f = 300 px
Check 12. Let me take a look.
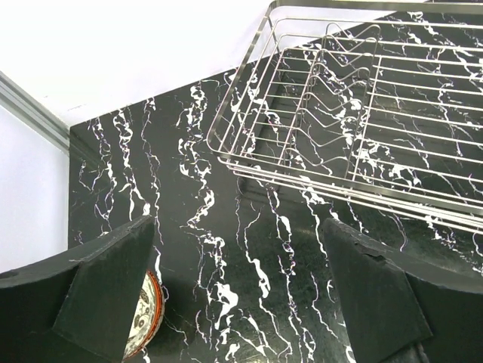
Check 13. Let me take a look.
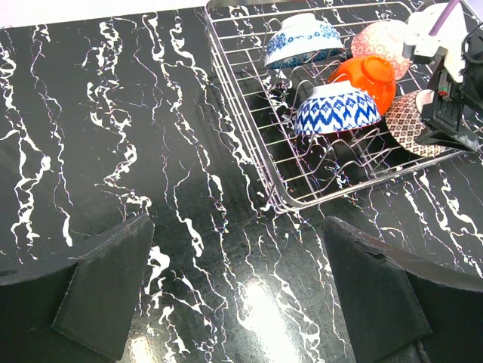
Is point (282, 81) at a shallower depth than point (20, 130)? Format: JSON {"value": false}
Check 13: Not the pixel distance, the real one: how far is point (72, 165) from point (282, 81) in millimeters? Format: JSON {"value_mm": 355}
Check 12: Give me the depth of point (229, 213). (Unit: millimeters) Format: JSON {"value_mm": 448}
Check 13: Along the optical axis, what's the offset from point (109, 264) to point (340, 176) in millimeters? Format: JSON {"value_mm": 360}
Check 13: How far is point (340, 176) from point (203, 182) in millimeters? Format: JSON {"value_mm": 215}
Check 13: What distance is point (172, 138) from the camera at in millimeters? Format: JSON {"value_mm": 429}
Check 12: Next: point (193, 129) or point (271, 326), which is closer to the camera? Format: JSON {"value": "point (271, 326)"}
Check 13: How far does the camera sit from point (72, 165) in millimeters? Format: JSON {"value_mm": 386}
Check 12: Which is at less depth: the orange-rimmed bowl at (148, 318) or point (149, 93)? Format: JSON {"value": "orange-rimmed bowl at (148, 318)"}
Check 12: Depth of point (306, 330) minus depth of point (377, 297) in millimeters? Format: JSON {"value_mm": 271}
